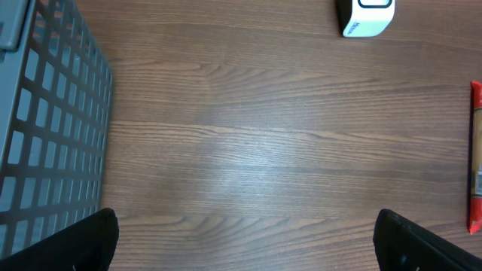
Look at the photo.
tip-to-grey basket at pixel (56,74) offset	left: 18.9 cm, then up: 2.1 cm, then forward: 17.7 cm
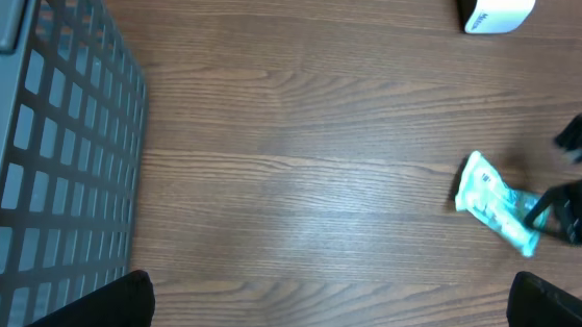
tip-to-grey basket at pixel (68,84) offset	left: 18.9 cm, then up: 2.1 cm, then forward: 17.7 cm
